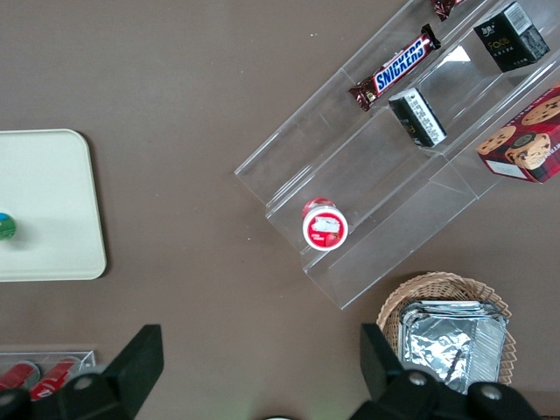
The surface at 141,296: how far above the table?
about 0 mm
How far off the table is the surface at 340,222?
about 171 mm
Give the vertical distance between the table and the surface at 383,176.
about 77 mm
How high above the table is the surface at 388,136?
about 81 mm
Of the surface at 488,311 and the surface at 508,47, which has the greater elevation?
the surface at 508,47
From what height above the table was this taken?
about 568 mm
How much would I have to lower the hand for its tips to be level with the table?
about 429 mm
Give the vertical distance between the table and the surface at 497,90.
about 38 mm
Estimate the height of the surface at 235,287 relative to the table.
about 0 mm
